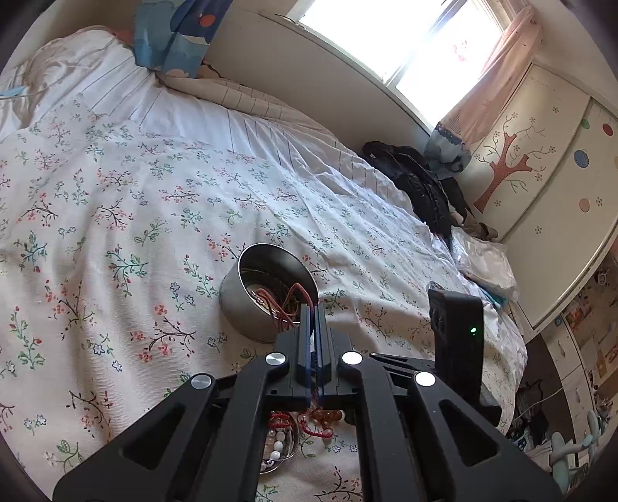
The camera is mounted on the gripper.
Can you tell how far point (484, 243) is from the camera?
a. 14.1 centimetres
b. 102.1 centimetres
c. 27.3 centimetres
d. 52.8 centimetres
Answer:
b. 102.1 centimetres
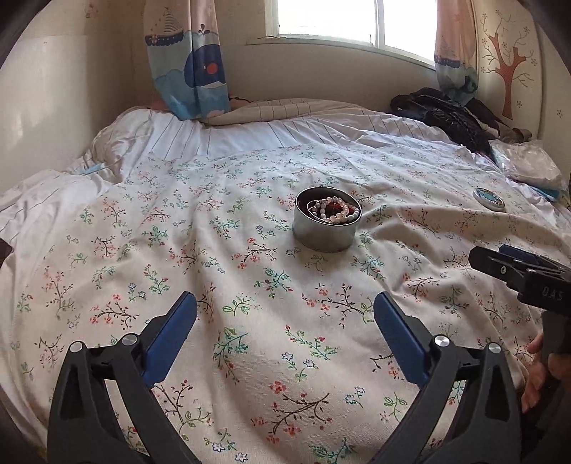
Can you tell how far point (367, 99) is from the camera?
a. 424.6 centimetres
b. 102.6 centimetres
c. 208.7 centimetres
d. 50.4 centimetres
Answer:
b. 102.6 centimetres
